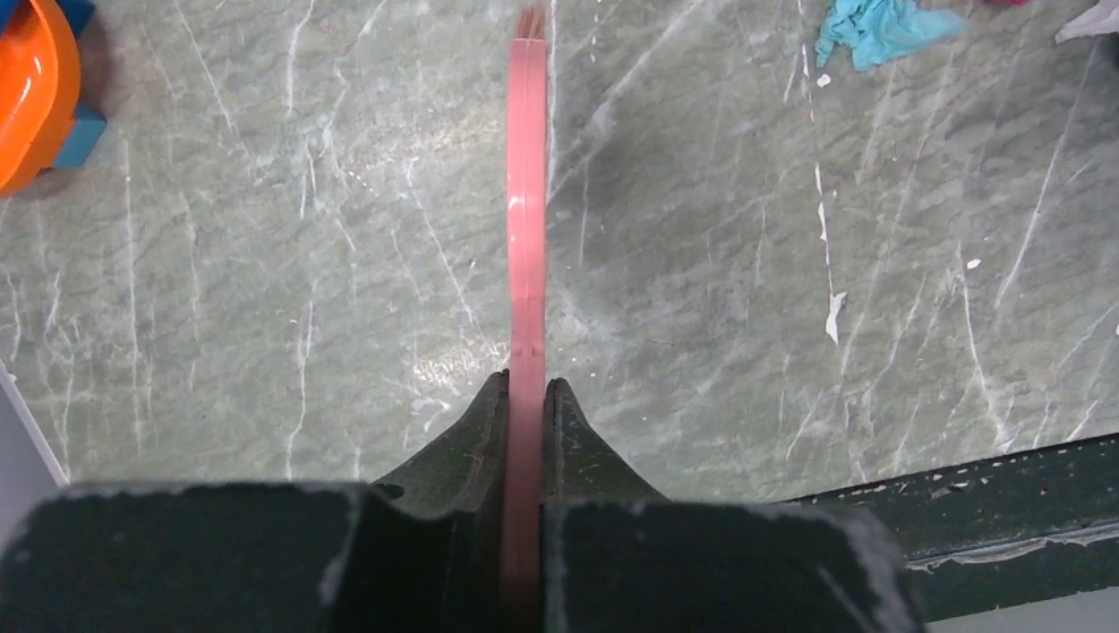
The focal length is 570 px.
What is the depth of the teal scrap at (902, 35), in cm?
27.2
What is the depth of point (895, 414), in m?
0.360
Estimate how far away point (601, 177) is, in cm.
31.9
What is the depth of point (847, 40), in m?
0.293
